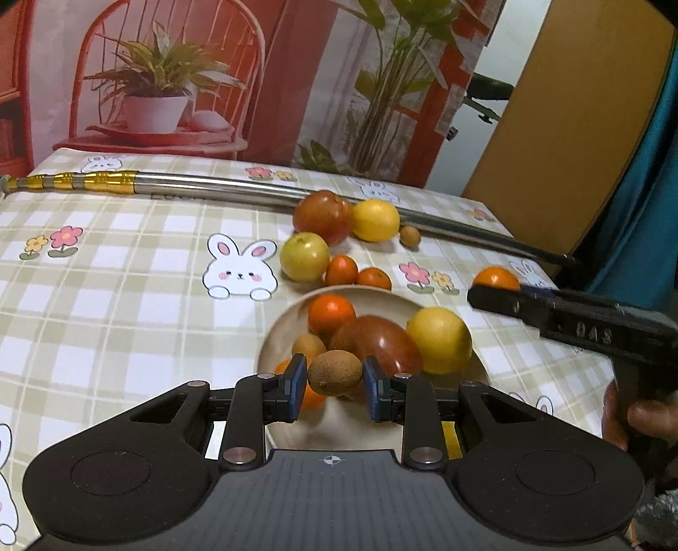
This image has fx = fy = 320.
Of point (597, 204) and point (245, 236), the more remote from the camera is point (597, 204).
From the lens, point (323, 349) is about 22.4 cm away.
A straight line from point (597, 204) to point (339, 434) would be 71.3 cm long.
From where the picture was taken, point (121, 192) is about 32.1 cm away.
